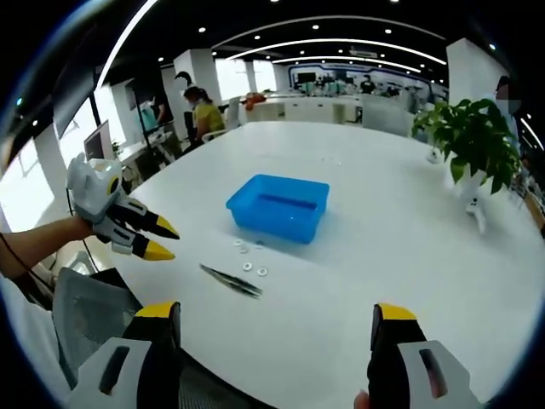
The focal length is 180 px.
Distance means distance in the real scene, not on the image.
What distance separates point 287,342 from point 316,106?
273.2cm

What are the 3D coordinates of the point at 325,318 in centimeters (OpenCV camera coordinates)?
(6.6, 13.0, 20.2)

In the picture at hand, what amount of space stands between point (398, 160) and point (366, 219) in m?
0.395

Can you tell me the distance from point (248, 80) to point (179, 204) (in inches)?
245.25

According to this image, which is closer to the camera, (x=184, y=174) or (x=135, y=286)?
(x=135, y=286)

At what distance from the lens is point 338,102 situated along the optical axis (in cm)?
213.1

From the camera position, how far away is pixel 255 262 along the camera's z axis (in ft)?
0.927

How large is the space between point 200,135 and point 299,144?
1.476 m

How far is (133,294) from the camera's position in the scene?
242 mm

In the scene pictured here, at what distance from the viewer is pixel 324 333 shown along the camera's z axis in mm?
186

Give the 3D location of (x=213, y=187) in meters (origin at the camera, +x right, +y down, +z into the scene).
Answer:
(-0.175, -0.088, 0.489)

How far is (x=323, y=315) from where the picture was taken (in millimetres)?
205

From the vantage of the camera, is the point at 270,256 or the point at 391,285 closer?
the point at 391,285

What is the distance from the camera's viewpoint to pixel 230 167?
573 mm

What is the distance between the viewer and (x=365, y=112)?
1.230m

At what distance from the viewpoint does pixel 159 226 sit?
22.4 cm

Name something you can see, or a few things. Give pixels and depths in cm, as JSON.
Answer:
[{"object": "container", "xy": [277, 207], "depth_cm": 37.5}, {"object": "tweezers", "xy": [230, 280], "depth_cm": 26.1}]

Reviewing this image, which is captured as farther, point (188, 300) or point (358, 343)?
point (188, 300)
